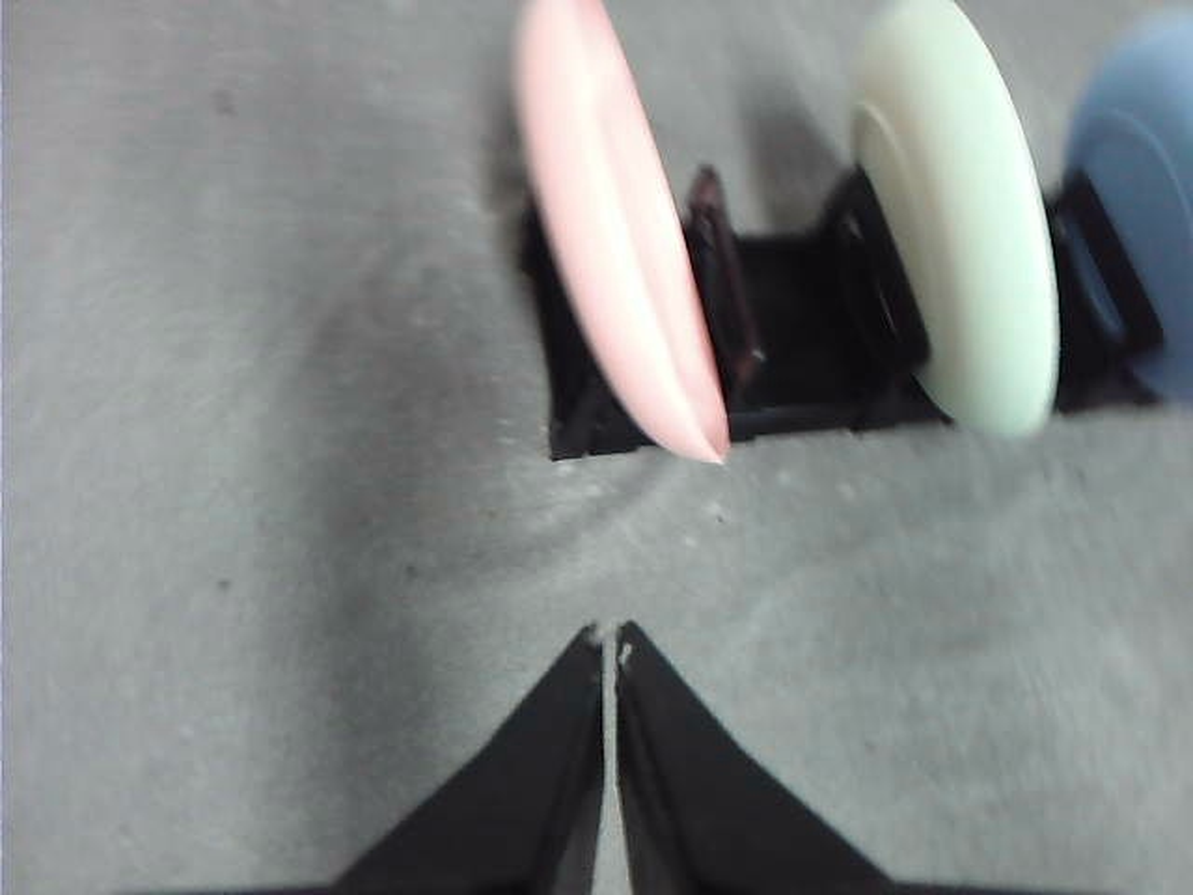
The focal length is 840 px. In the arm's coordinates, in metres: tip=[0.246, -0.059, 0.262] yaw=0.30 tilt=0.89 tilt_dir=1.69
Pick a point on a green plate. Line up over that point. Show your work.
Green plate: at (960, 224)
Spot straight below the gripper: (485, 820)
Offset right in the image ≈ 0.143 m
Offset up in the image ≈ 0.183 m
Image right, in the arm's axes = (cos(yaw), sin(yaw)) = (cos(0.30), sin(0.30)) = (0.955, 0.296)
Image up, in the arm's axes = (-sin(yaw), cos(yaw)) = (-0.296, 0.955)
Move = offset right · image right + offset up · image up = 0.143 · (0.955, 0.296) + 0.183 · (-0.296, 0.955) = (0.082, 0.217) m
Target = tip + move = (0.246, -0.059) + (0.082, 0.217) = (0.328, 0.158) m
Length of the move = √(0.082² + 0.217²) = 0.232 m
Already lined up (within 0.02 m)? 0.232 ≥ 0.02, so no
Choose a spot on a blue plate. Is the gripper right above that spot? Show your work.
Blue plate: at (1138, 224)
Spot straight below the gripper: (485, 820)
Offset right in the image ≈ 0.289 m
Offset up in the image ≈ 0.260 m
Image right, in the arm's axes = (cos(yaw), sin(yaw)) = (cos(0.30), sin(0.30)) = (0.955, 0.296)
Image up, in the arm's axes = (-sin(yaw), cos(yaw)) = (-0.296, 0.955)
Move = offset right · image right + offset up · image up = 0.289 · (0.955, 0.296) + 0.260 · (-0.296, 0.955) = (0.199, 0.334) m
Target = tip + move = (0.246, -0.059) + (0.199, 0.334) = (0.445, 0.275) m
Length of the move = √(0.199² + 0.334²) = 0.389 m
Lined up (within 0.02 m)? 0.389 ≥ 0.02, so no
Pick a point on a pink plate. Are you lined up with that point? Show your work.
Pink plate: at (616, 224)
Spot straight below the gripper: (485, 820)
Offset right in the image ≈ 0.016 m
Offset up in the image ≈ 0.152 m
Image right, in the arm's axes = (cos(yaw), sin(yaw)) = (cos(0.30), sin(0.30)) = (0.955, 0.296)
Image up, in the arm's axes = (-sin(yaw), cos(yaw)) = (-0.296, 0.955)
Move = offset right · image right + offset up · image up = 0.016 · (0.955, 0.296) + 0.152 · (-0.296, 0.955) = (-0.030, 0.150) m
Target = tip + move = (0.246, -0.059) + (-0.030, 0.150) = (0.216, 0.091) m
Length of the move = √((-0.030)² + 0.150²) = 0.153 m
Lined up (within 0.02 m)? 0.153 ≥ 0.02, so no
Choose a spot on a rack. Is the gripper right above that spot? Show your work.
Rack: at (821, 364)
Spot straight below the gripper: (485, 820)
Offset right in the image ≈ 0.158 m
Offset up in the image ≈ 0.219 m
Image right, in the arm's axes = (cos(yaw), sin(yaw)) = (cos(0.30), sin(0.30)) = (0.955, 0.296)
Image up, in the arm's axes = (-sin(yaw), cos(yaw)) = (-0.296, 0.955)
Move = offset right · image right + offset up · image up = 0.158 · (0.955, 0.296) + 0.219 · (-0.296, 0.955) = (0.086, 0.256) m
Target = tip + move = (0.246, -0.059) + (0.086, 0.256) = (0.332, 0.197) m
Length of the move = √(0.086² + 0.256²) = 0.270 m
Lined up (within 0.02 m)? 0.270 ≥ 0.02, so no
